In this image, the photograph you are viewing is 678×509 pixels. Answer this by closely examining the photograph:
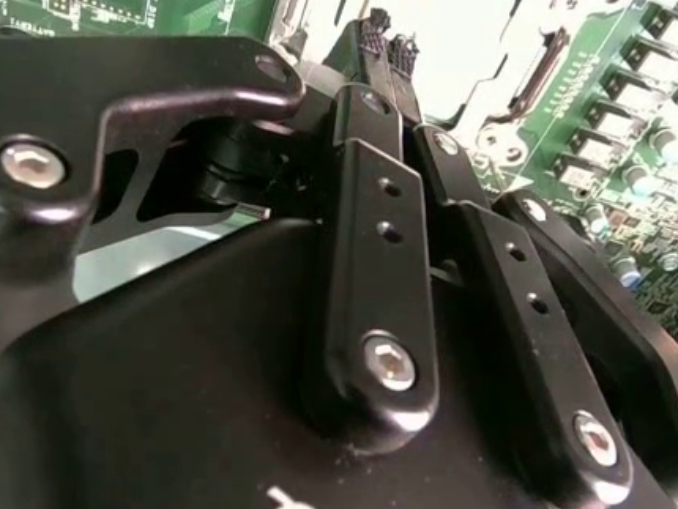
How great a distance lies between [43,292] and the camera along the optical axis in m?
0.077

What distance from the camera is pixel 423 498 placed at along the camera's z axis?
0.069 meters

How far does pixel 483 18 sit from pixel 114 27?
0.346 feet

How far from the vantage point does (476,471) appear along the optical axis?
0.246 feet

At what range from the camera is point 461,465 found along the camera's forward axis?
7.5 cm

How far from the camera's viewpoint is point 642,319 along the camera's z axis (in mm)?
113

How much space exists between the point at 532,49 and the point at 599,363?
0.105 meters

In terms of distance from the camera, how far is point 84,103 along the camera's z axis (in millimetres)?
88

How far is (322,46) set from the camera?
178 millimetres

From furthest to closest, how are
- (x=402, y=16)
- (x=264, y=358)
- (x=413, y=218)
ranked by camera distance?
1. (x=402, y=16)
2. (x=413, y=218)
3. (x=264, y=358)

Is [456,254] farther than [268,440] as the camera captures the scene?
Yes

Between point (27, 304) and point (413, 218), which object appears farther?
point (413, 218)

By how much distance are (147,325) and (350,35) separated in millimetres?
118

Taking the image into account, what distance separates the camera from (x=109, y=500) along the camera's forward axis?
5.4 cm

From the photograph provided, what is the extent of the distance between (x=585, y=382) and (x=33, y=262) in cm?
7.4

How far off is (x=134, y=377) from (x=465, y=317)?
2.11 inches

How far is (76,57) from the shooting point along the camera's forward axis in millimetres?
95

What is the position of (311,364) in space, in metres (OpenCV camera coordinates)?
(-0.003, 0.013, 0.073)

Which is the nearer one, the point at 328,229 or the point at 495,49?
the point at 328,229

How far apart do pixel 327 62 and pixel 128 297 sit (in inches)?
4.69

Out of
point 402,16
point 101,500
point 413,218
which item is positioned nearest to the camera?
point 101,500

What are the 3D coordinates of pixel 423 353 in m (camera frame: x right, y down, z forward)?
(0.010, 0.012, 0.077)

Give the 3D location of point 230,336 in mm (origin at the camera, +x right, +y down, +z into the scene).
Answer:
(-13, 10, 75)
